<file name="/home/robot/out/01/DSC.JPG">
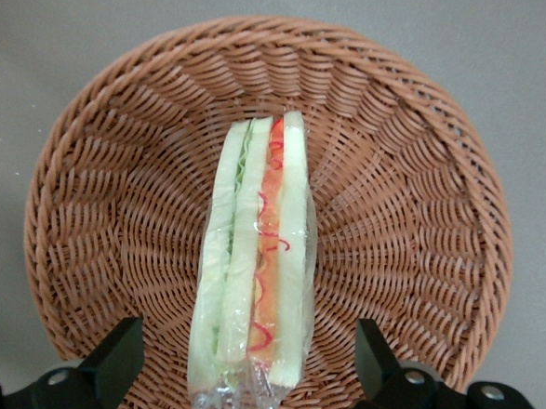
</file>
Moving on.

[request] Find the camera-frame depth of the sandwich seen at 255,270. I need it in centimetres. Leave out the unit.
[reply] 16.4
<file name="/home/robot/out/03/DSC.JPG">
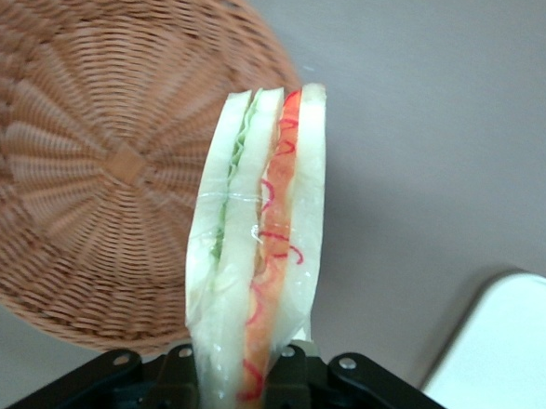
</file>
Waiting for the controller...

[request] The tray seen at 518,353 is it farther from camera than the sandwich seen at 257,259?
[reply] Yes
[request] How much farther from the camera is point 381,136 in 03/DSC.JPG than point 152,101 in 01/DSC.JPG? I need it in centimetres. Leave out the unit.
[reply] 6.6
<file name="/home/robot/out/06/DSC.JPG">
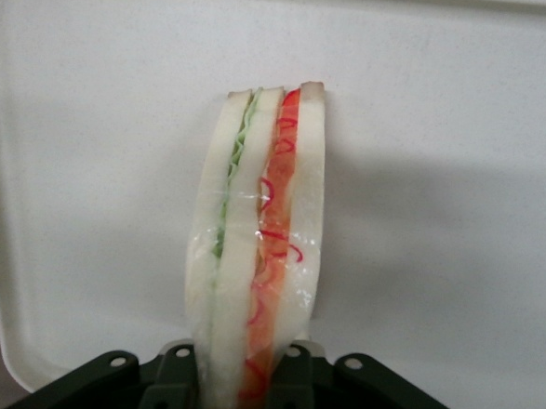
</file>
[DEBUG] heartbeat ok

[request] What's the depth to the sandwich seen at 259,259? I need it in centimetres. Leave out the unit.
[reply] 11.7
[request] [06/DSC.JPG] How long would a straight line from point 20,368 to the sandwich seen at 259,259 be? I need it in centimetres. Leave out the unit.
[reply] 23.1
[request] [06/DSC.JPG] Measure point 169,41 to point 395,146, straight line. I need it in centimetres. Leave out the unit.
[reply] 12.6
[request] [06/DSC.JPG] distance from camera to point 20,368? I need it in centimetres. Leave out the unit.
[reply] 24.5
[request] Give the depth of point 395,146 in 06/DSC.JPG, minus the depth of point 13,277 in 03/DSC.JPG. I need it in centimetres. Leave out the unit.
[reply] -10.8
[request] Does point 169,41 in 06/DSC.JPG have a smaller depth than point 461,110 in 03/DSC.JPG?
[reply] Yes
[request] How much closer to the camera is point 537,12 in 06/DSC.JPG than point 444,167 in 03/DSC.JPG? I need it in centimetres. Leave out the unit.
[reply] 12.1
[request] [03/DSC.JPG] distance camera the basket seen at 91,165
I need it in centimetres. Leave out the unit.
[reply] 29.6
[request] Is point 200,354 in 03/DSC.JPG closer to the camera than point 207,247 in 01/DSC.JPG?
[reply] Yes
